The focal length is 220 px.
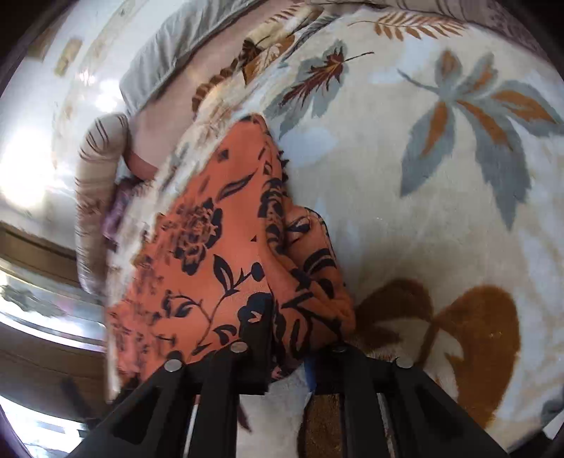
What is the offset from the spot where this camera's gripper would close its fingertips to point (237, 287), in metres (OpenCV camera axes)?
(-0.030, -0.010, 0.001)

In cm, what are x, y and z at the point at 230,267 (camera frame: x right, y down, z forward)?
(-3.6, 1.5, 14.1)

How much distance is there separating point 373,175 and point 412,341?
9.2 centimetres

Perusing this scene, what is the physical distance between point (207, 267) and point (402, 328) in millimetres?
136

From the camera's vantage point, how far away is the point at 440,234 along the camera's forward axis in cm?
8.2

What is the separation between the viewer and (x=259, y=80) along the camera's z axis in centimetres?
29.1

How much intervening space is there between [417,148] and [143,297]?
1.063 ft

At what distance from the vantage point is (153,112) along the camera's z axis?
42.6cm

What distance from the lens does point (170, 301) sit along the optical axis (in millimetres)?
183

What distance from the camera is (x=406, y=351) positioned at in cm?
7.7

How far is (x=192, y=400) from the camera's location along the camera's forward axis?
0.062m

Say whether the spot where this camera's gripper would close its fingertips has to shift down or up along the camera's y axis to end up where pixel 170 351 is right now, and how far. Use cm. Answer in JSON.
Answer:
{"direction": "down", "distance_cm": 5.6}

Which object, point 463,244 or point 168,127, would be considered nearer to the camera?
point 463,244

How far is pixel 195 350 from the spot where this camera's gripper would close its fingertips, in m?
0.076

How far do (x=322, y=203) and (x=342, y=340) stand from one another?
0.085 meters

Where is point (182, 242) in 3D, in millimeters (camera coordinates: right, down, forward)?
(-104, -3, 204)

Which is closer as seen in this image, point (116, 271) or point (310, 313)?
point (310, 313)

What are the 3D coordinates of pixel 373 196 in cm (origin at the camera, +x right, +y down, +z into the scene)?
(5.0, -2.7, 11.3)

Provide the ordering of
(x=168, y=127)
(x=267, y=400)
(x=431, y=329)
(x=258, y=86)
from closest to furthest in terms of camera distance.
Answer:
(x=431, y=329)
(x=267, y=400)
(x=258, y=86)
(x=168, y=127)

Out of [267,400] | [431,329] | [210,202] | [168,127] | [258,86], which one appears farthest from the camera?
[168,127]

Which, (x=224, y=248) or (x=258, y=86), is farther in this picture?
(x=258, y=86)

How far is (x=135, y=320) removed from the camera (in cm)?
24.0

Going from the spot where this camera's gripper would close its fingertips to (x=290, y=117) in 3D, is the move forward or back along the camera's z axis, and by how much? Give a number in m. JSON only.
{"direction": "forward", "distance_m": 0.066}

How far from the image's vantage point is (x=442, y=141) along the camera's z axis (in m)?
0.089

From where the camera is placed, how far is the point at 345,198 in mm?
126

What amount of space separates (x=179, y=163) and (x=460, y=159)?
460 millimetres

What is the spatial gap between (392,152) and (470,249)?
0.239 ft
